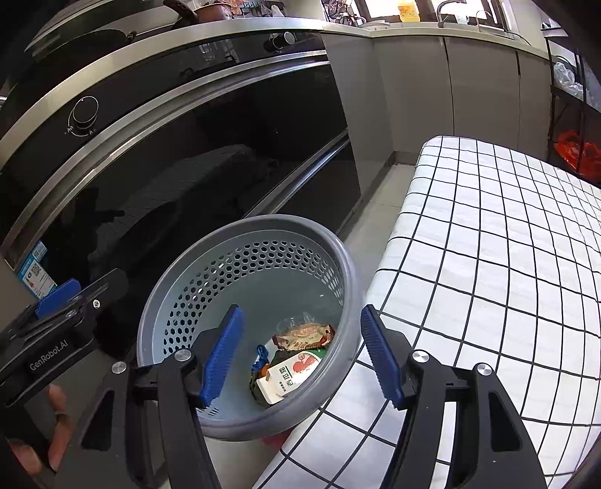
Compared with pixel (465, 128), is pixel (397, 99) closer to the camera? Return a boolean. False
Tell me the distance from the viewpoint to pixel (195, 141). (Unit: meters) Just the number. 0.329
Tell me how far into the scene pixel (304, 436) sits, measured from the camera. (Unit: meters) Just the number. 0.132
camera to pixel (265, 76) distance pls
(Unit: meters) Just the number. 0.385
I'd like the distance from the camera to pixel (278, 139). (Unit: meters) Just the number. 0.478
